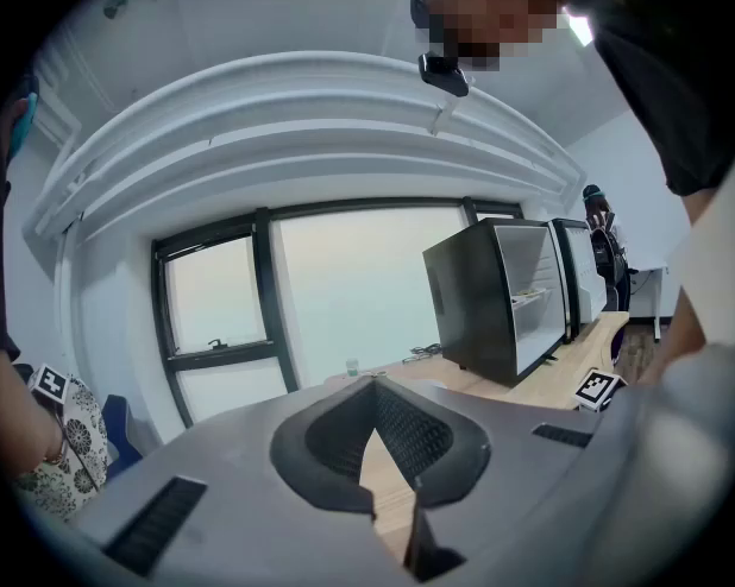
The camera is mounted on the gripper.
Point (385, 368) appears at a camera distance of 78.3 cm.
Going straight from point (425, 134) to point (385, 368) covers 140.0 cm.
The depth of point (240, 258) is 100.2 cm.
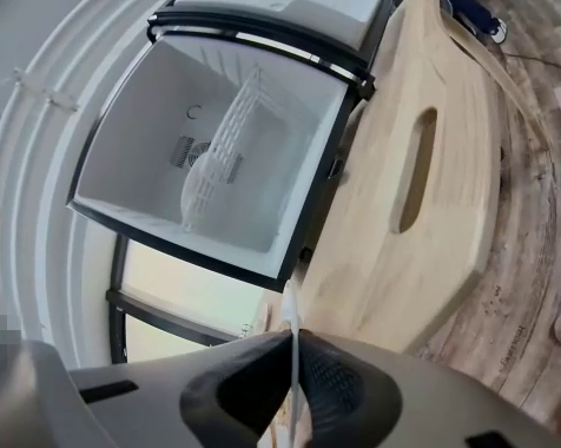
Point (344, 86) appears at a camera distance of 28.4 cm.
Going straight from point (340, 314) to point (344, 86) covers 37.8 cm.
The depth of point (345, 280) is 16.4 cm.
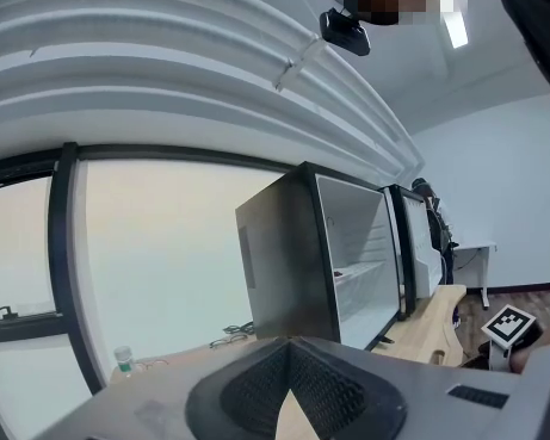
Point (327, 147) appears at a camera distance of 151.9 cm.
Going straight from point (136, 349) to point (147, 167) covers 100.3 cm.
The depth of point (147, 167) is 94.4 cm.
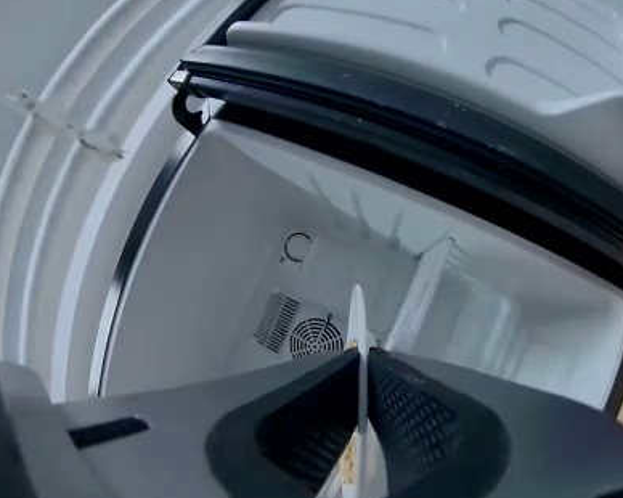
Point (313, 37) appears at a camera distance of 12.3 cm.
Going straight from point (450, 98) to point (313, 37) covers 9.4 cm.
The depth of point (329, 167) is 17.3 cm.
